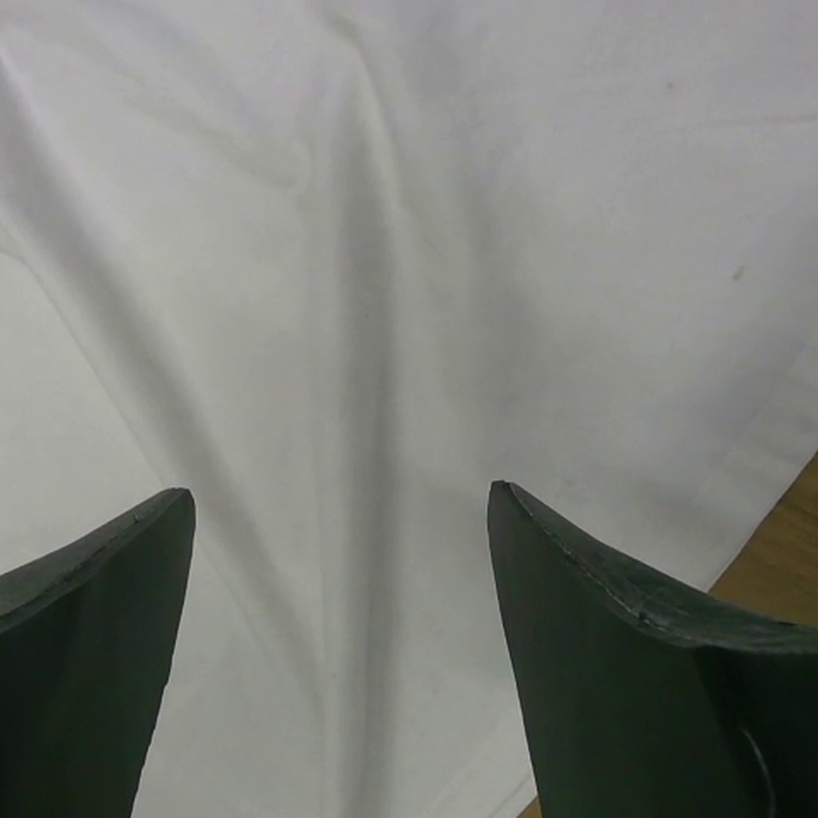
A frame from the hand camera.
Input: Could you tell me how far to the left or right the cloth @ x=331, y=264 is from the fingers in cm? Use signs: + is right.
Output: -0.6
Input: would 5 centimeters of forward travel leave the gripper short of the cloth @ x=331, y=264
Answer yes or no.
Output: Yes
